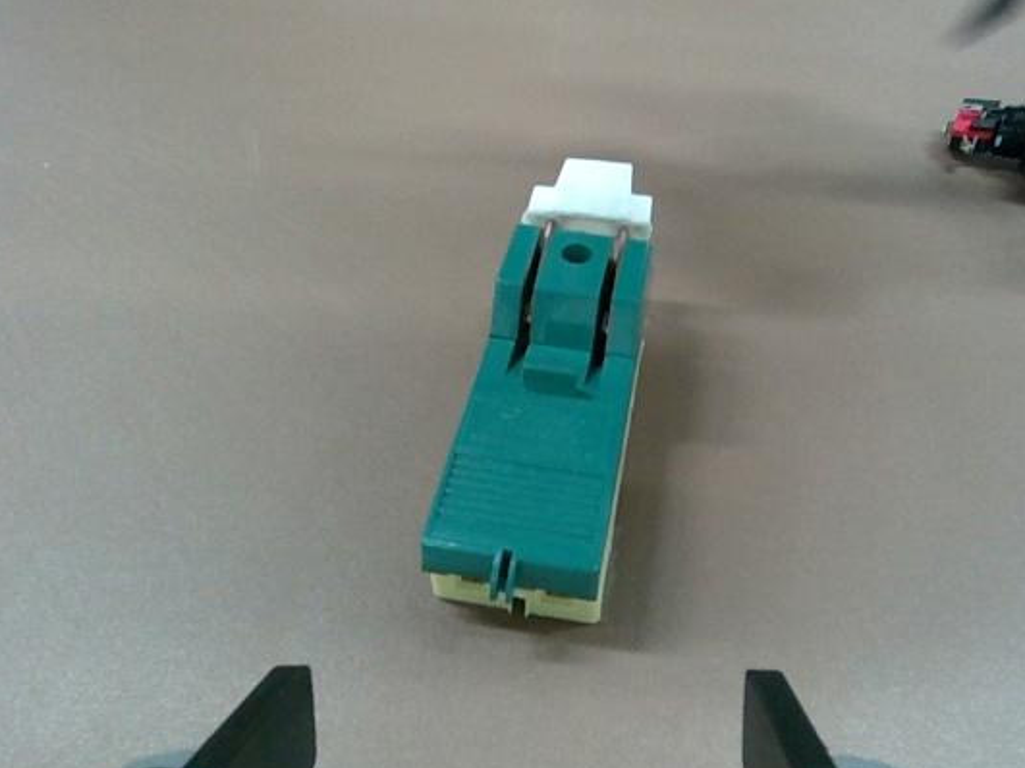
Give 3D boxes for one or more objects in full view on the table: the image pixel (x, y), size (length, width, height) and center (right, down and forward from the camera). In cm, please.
teal plastic relay module: [522, 516], [13.6, 4.2, 4.7], [1.4, -0.3, 21.4] cm

